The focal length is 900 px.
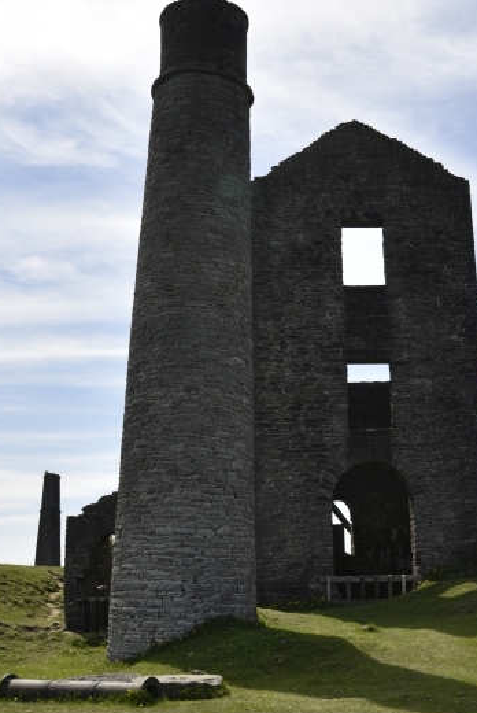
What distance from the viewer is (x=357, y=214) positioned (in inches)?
1265

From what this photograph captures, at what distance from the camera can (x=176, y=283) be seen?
2156 centimetres

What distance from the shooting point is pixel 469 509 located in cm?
2965

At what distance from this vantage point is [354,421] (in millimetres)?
32716

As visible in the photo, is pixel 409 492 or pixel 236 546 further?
pixel 409 492

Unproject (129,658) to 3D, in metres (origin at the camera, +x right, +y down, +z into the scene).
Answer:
(-2.33, 6.53, 19.89)

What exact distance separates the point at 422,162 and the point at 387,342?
7.06 m

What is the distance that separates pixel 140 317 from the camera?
72.4ft

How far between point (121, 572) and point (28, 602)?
9.82 m

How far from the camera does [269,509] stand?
1188 inches

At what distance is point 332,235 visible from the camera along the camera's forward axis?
32.0 m

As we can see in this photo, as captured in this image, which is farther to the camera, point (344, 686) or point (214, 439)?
point (214, 439)

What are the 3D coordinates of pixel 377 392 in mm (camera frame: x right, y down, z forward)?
(4966, 1287, 31785)

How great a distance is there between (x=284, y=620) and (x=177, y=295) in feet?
28.3

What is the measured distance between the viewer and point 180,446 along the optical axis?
20647 millimetres

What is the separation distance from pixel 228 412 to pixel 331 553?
1051cm

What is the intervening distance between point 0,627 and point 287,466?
10.5 m

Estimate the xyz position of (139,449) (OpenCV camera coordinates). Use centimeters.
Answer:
(-228, 214, 2118)

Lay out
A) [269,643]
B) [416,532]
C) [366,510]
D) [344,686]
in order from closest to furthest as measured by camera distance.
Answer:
[344,686] → [269,643] → [416,532] → [366,510]

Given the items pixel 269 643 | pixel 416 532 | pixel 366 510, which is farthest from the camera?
pixel 366 510

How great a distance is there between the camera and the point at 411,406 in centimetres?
3047

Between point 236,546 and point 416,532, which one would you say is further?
point 416,532

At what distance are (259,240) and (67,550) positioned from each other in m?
12.4
